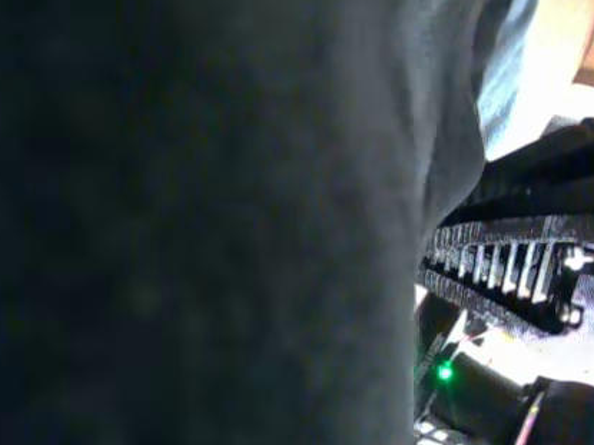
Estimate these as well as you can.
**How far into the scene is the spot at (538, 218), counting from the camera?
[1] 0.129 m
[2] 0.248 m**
[1] 0.129 m

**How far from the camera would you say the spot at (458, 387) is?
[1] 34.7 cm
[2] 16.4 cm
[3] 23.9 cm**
[1] 34.7 cm

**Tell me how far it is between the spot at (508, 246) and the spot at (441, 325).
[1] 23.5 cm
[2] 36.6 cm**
[1] 23.5 cm

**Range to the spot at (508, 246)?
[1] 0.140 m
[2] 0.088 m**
[1] 0.140 m

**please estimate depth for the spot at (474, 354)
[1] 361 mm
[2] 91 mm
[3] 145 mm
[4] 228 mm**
[1] 361 mm

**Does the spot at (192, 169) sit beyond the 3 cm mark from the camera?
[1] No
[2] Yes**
[2] Yes

